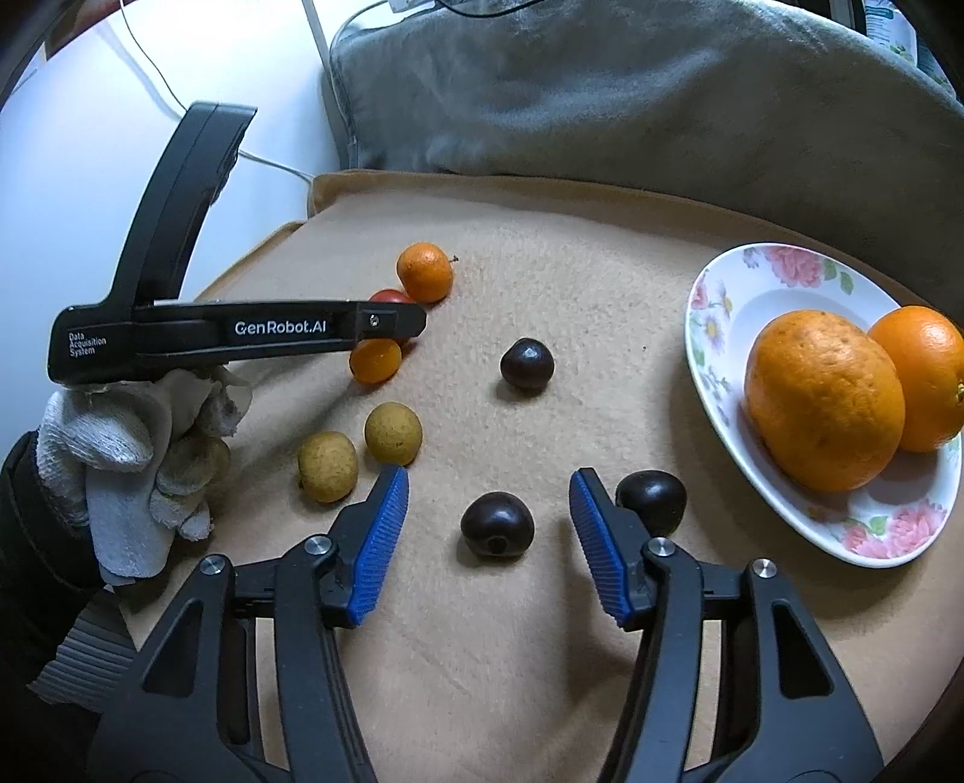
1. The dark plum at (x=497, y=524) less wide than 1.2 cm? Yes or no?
No.
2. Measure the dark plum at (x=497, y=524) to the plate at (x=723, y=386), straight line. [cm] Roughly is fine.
Approximately 10 cm.
